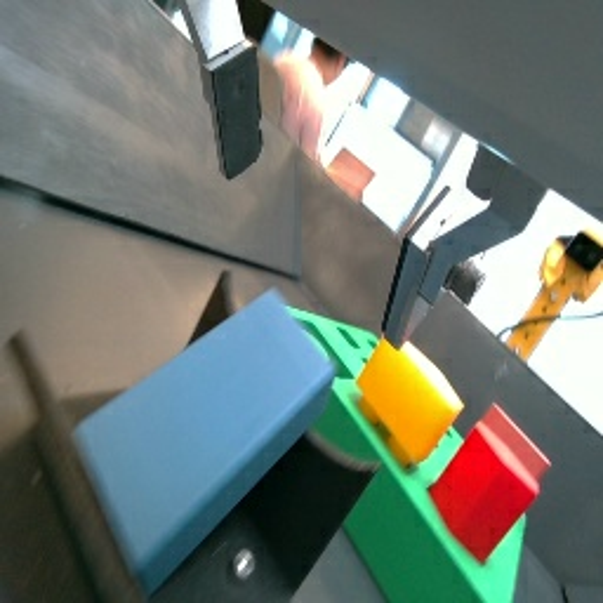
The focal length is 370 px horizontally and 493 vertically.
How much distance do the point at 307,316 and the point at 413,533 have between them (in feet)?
0.572

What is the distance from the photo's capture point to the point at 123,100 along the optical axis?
367mm

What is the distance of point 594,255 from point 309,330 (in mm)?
448

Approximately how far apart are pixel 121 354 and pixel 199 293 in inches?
5.46

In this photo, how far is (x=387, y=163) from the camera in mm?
2731

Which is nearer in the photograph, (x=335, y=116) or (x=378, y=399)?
(x=378, y=399)

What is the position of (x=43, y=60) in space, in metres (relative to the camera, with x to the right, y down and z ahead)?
(-0.208, -0.150, 0.302)

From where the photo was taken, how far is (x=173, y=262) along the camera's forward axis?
1.241 feet

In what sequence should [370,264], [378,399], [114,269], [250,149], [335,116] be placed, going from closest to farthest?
[250,149] → [378,399] → [114,269] → [370,264] → [335,116]

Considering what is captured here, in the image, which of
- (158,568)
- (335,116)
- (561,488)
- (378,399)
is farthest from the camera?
(335,116)

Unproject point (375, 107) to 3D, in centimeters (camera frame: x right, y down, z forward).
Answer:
(63.1, -113.7, 285.8)

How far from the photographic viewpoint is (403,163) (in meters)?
2.675

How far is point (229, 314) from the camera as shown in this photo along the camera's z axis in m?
0.214

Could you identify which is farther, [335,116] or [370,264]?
[335,116]

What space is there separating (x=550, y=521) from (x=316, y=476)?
0.465m

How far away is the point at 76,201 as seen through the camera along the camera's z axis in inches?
12.28

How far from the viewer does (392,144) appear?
274.1 cm

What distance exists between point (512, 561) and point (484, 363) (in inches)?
12.14

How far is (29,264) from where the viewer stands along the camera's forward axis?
0.235m

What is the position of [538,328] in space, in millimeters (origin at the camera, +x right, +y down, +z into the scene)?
(378, 32, 565)

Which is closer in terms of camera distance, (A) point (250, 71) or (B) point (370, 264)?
(A) point (250, 71)

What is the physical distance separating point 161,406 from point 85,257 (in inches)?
7.13

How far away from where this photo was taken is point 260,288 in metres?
0.498
